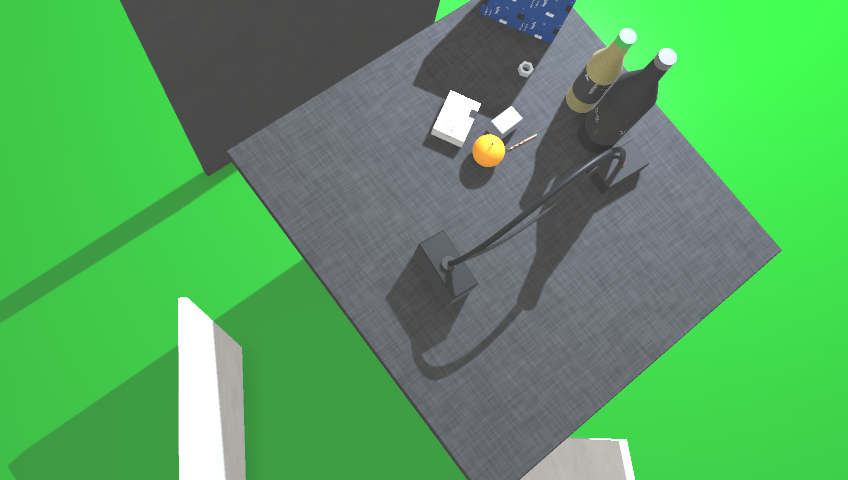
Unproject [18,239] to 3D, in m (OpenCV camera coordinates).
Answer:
(-1.037, -0.001, 1.760)

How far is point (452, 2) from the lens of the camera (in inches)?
83.12

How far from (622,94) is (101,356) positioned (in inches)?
54.01

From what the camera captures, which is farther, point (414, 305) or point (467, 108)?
point (467, 108)

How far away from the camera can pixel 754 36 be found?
2224mm

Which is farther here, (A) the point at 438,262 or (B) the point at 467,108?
(B) the point at 467,108

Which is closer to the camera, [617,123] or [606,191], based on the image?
[617,123]

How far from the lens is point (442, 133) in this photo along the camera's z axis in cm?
128.7

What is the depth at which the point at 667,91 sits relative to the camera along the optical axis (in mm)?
2127

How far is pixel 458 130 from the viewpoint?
1288mm

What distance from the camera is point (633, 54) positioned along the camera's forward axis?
7.041 feet

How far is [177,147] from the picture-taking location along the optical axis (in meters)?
1.878

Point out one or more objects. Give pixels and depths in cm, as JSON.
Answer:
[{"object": "block", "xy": [504, 123], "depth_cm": 129.0}]

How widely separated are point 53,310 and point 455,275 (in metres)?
1.137

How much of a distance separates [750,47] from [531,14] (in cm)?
122.6

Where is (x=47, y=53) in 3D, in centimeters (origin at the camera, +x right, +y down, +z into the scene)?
(-104.0, -51.5, 190.1)

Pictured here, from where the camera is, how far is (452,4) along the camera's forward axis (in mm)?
2109

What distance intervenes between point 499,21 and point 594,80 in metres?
0.262
